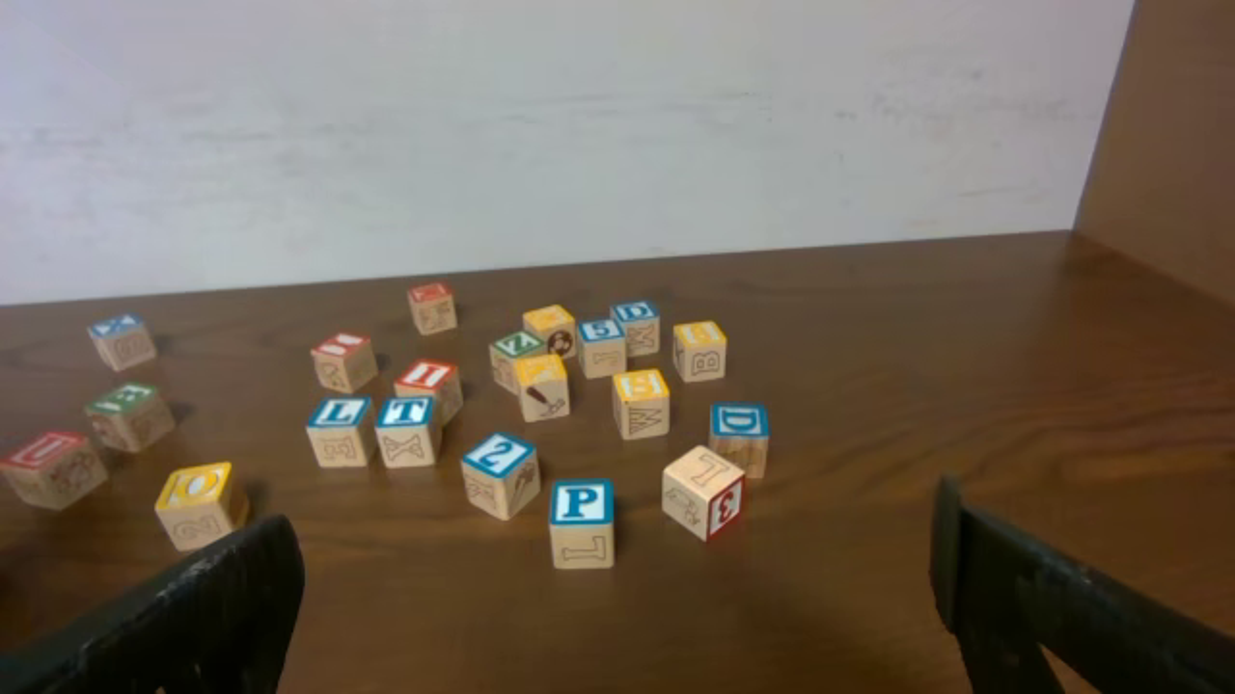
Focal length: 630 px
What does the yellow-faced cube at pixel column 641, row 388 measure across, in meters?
0.032
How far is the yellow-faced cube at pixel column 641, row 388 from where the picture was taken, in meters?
0.377
